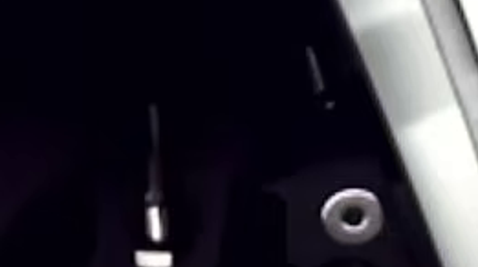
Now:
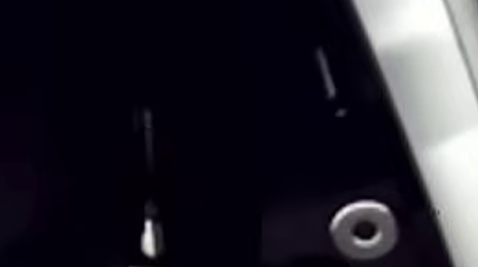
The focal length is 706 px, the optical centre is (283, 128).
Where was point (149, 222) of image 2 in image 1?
[154, 209]
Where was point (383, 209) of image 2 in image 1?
[370, 197]
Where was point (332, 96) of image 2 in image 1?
[321, 90]
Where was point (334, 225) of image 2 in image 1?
[324, 213]
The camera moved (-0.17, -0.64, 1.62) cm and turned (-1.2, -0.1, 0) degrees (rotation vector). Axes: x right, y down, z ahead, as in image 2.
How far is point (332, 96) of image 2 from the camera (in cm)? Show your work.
In image 1: (321, 90)
Lens distortion: small
With the camera's turn undone = (321, 90) rotated by (1.2, 0.1, 0) degrees = (322, 75)
Parallax in y = 75 − 96 = -21 px
Pixels from centre = 75 − 128 = -53 px
Depth = (focal length × move down − pixels from centre × move ahead) ÷ parallax = (706 × (-0.64) − (-53) × 1.62) ÷ (-21) = (-451.84 − (-85.86)) ÷ (-21) = -365.98 ÷ (-21) = 17.4 cm
